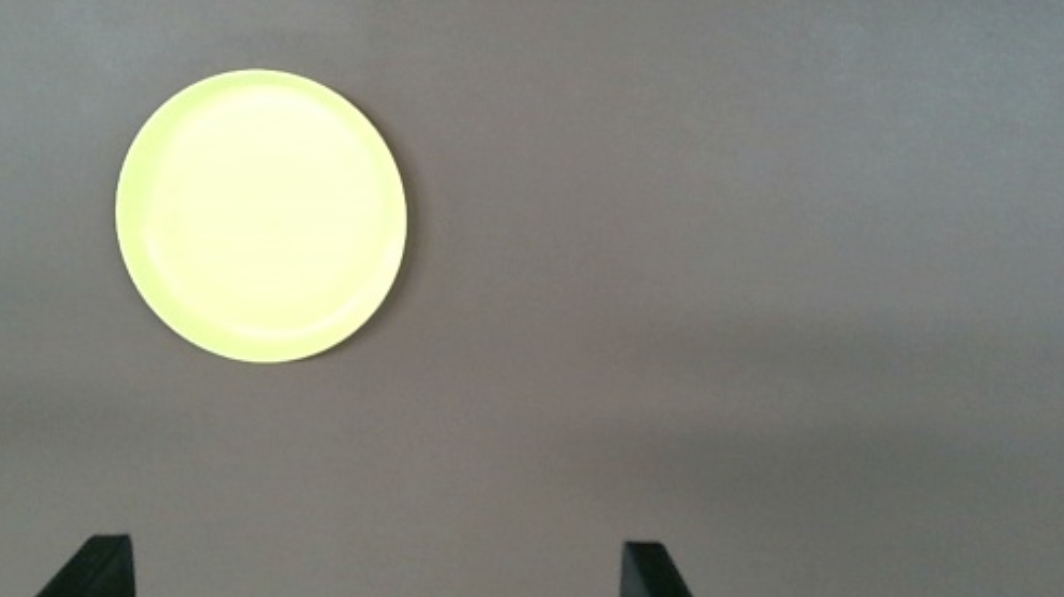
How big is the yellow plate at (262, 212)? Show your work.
Real span: about 18.6 cm
Edge pixels: (261, 71), (261, 360)
Span in pixels = 360 - 71 = 289 px
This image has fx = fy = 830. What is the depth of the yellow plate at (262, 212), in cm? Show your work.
Distance from the camera = focal length * real span / span in pixels = 830 * 18.6 / 289 = 53.4 cm
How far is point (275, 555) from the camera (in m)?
0.572
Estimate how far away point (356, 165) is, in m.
0.531
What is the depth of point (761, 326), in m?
0.537
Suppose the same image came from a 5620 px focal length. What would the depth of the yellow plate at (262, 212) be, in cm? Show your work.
Distance from the camera = focal length * real span / span in pixels = 5620 * 18.6 / 289 = 361.7 cm
